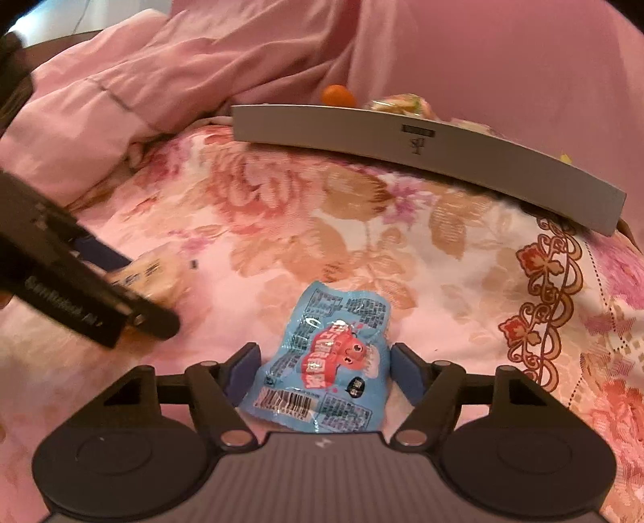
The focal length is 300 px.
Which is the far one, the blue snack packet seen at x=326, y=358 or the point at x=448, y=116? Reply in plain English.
Of the blue snack packet seen at x=326, y=358 and the point at x=448, y=116, the more distant from the viewpoint is the point at x=448, y=116.
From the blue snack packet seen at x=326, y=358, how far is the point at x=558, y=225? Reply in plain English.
The segment joining the blue snack packet seen at x=326, y=358 and the point at x=558, y=225 has a length of 18.2cm.
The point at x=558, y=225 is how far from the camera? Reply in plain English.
From the look of it, the point at x=558, y=225 is 16.0cm from the camera.
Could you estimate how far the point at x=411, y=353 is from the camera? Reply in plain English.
Looking through the camera, the point at x=411, y=353 is about 11.6cm away.
